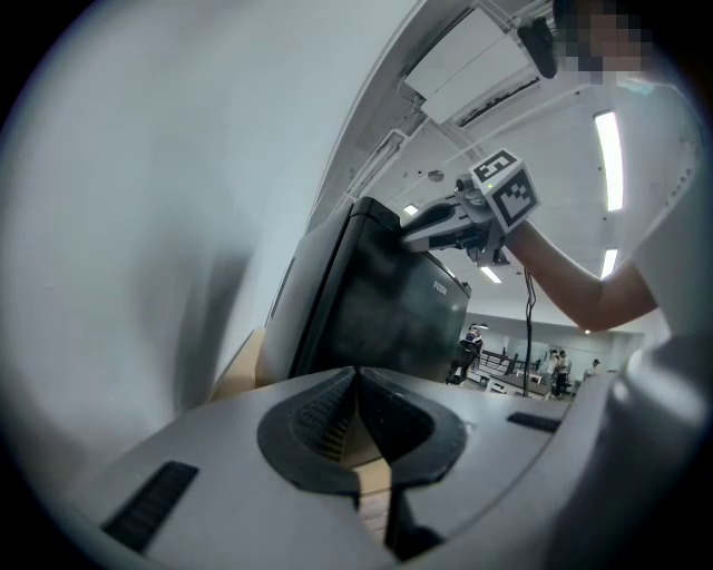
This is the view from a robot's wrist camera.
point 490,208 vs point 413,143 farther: Point 413,143
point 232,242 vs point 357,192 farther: Point 357,192
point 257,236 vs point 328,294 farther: Point 257,236
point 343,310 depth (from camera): 8.5 inches
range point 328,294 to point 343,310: 1.1 inches
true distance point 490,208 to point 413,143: 117.3 inches
